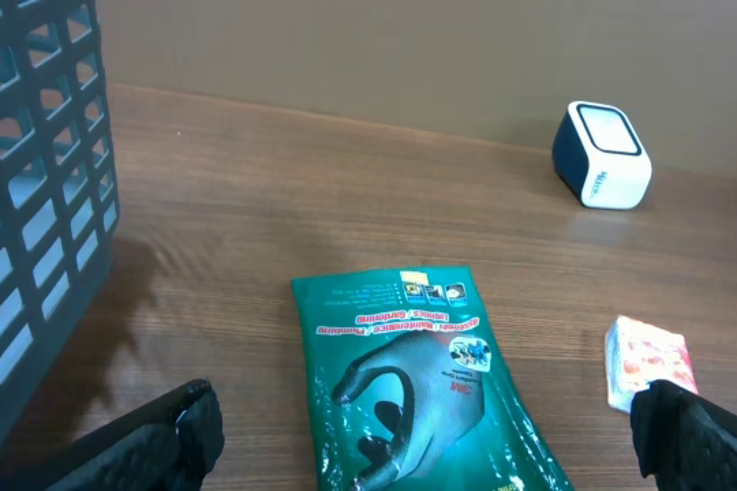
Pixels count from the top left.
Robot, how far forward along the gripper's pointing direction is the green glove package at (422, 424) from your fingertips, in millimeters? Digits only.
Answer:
106
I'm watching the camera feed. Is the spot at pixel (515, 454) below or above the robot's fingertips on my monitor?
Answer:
below
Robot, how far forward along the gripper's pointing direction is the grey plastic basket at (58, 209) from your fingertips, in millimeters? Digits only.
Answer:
128
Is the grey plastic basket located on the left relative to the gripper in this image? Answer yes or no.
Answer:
yes
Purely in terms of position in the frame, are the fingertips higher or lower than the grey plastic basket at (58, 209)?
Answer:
lower
